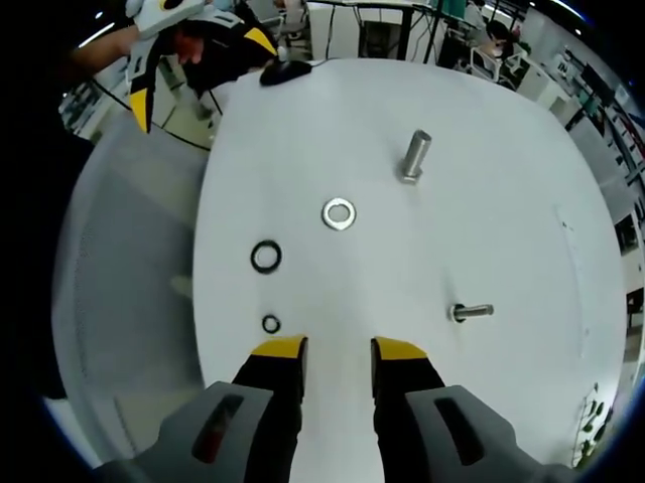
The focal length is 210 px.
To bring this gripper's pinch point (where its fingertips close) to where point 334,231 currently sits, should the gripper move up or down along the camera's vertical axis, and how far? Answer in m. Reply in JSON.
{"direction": "up", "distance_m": 0.076}

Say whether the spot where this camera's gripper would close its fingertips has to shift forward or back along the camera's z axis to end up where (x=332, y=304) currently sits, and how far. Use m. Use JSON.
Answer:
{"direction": "forward", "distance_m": 0.064}

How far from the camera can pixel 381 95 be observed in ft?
0.97

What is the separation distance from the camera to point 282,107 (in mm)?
288

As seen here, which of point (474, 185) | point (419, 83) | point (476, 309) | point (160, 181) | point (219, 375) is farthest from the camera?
point (419, 83)

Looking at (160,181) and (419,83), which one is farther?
(419,83)

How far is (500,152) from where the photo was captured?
0.26m

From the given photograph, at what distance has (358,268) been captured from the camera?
200 millimetres

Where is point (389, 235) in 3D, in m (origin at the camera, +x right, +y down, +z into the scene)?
(0.060, -0.010, 0.210)

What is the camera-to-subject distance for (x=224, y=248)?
0.693ft

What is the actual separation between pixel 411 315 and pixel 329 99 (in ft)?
1.09

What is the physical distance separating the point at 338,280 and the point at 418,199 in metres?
0.13

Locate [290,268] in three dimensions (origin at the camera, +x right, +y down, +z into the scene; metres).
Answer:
(-0.038, 0.021, 0.202)

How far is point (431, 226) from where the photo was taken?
212mm

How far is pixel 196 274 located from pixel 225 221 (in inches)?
2.69

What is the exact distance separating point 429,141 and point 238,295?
239 millimetres

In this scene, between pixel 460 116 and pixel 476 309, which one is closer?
pixel 476 309

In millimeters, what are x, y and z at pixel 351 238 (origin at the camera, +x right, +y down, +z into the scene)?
(21, -7, 210)

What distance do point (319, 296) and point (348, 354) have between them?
0.06 meters

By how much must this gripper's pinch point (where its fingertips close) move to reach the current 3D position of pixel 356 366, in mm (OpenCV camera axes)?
(19, 46, 44)

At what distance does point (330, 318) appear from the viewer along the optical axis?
0.608ft

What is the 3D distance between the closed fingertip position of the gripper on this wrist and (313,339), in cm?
6.1

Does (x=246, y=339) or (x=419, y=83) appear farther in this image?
(x=419, y=83)

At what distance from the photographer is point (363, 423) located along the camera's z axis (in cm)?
14.9

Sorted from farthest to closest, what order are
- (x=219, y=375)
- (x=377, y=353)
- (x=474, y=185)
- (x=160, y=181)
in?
(x=474, y=185), (x=160, y=181), (x=219, y=375), (x=377, y=353)

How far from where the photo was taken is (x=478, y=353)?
164 mm

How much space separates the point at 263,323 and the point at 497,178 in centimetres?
35.9
